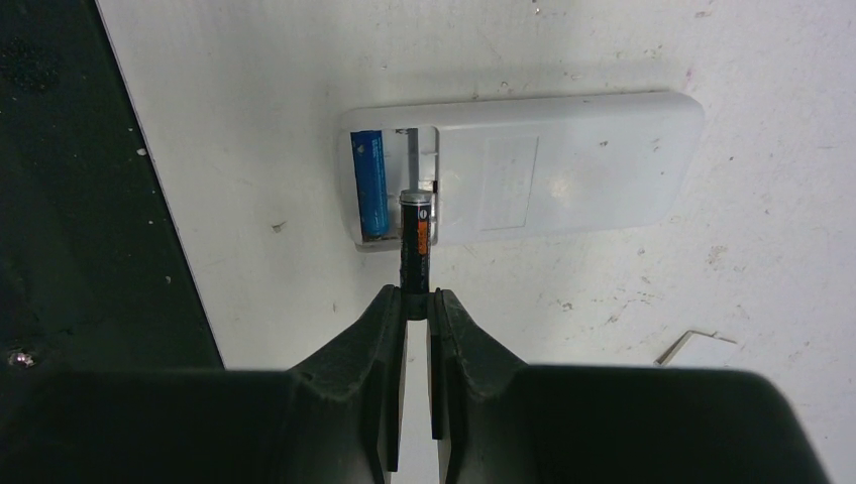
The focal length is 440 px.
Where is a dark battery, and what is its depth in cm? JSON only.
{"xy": [414, 199], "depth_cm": 13.2}
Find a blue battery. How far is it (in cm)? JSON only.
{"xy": [366, 143], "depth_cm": 14.3}
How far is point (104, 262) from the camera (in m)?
0.169
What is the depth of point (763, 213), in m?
0.214
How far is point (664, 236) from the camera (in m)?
0.212
